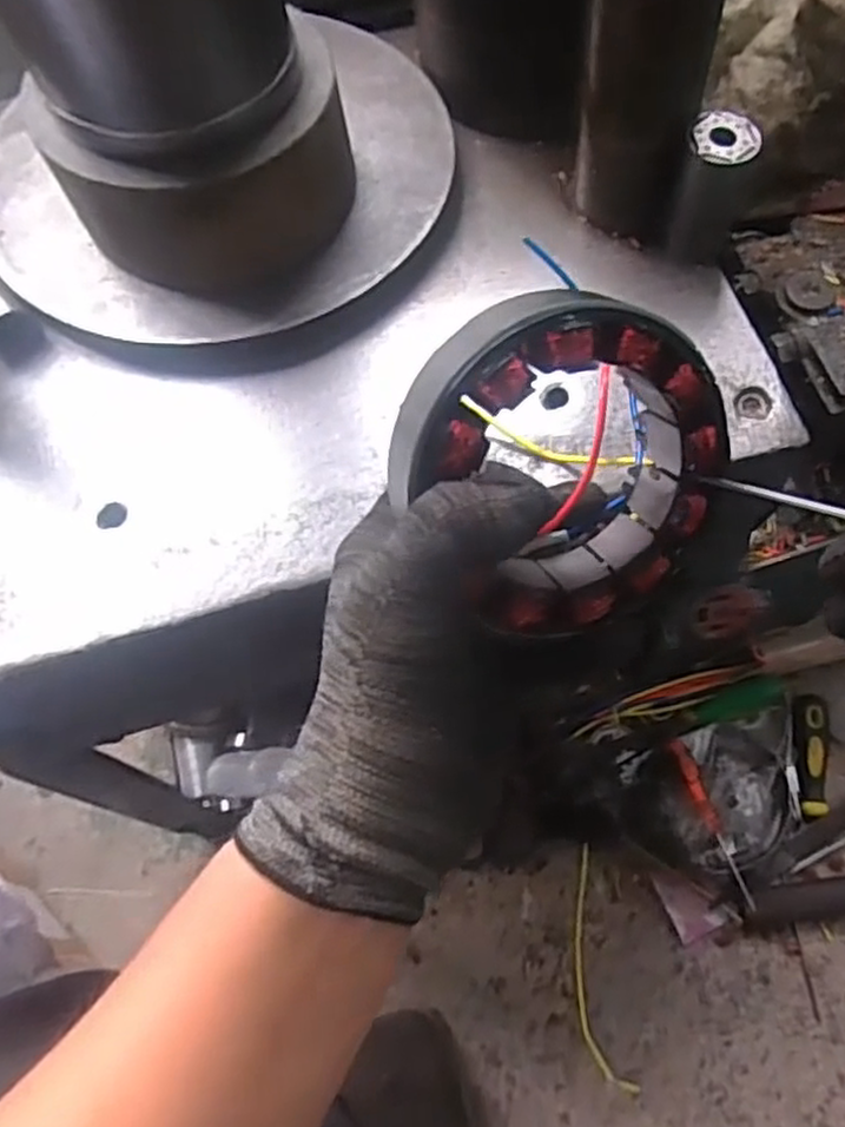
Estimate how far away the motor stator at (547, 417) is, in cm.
29.5
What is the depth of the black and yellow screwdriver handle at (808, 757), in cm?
78.1
